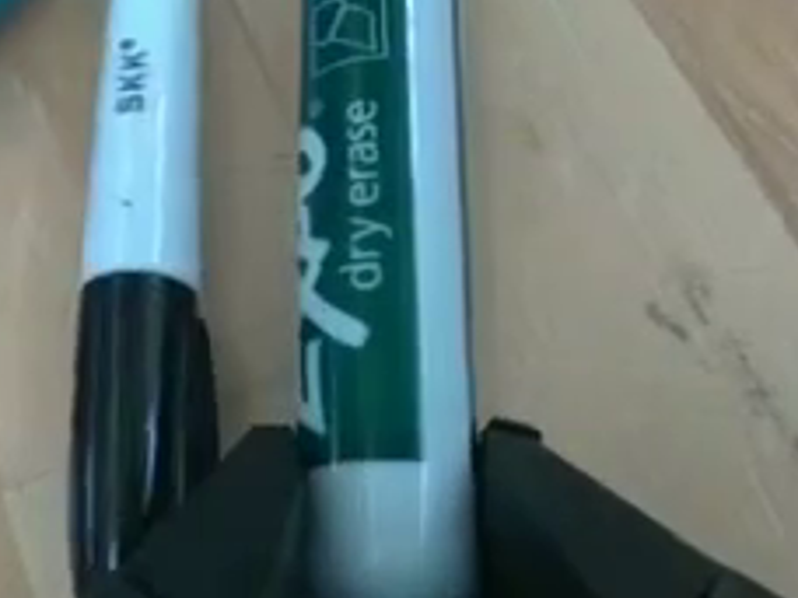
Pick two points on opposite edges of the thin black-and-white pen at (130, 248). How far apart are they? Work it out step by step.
Actual size ≈ 1.1 cm
Edge pixels: (85, 248), (197, 248)
Size in the image = 197 - 85 = 112 px
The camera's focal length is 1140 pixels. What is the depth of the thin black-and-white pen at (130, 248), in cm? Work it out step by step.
Depth = focal length × actual size / size in the image = 1140 × 1.1 / 112 = 11.2 cm
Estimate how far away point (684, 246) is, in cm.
12.1
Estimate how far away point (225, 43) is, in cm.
13.8
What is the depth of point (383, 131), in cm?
10.9
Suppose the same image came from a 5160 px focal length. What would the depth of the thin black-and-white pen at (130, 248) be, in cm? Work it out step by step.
Depth = focal length × actual size / size in the image = 5160 × 1.1 / 112 = 50.7 cm
